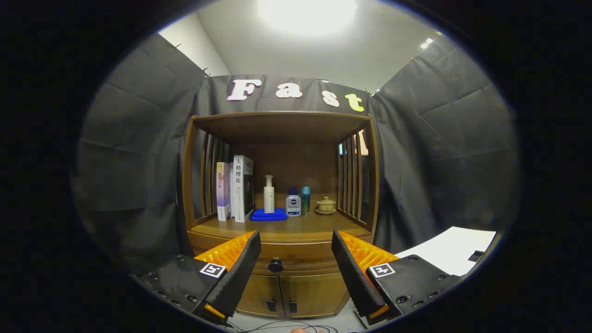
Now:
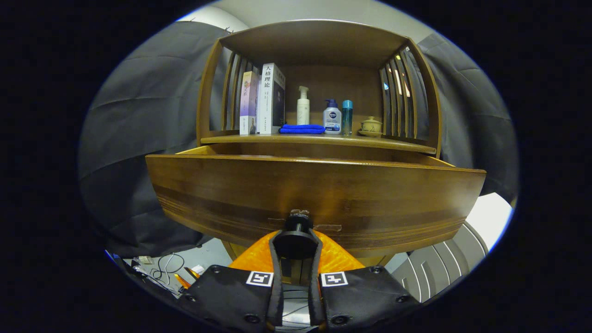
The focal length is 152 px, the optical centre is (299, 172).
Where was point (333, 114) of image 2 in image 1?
[293, 201]
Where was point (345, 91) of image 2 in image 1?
[306, 167]
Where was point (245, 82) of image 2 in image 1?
[219, 171]
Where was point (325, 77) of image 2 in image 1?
[288, 157]
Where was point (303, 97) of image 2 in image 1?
[269, 185]
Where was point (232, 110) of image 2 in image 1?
[209, 194]
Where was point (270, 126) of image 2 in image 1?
[243, 216]
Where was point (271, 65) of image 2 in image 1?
[241, 158]
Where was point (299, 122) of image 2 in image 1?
[266, 208]
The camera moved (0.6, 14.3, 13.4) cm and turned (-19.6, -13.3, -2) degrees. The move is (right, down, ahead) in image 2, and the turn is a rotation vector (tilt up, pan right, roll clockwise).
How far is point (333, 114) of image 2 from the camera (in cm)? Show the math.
Same point in image 1: (293, 201)
Lens distortion: too large to triangulate
Depth by eye: about 45.9 cm
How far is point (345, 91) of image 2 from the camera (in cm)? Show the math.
Same point in image 1: (306, 167)
Lens distortion: too large to triangulate
Depth by eye: about 51.8 cm
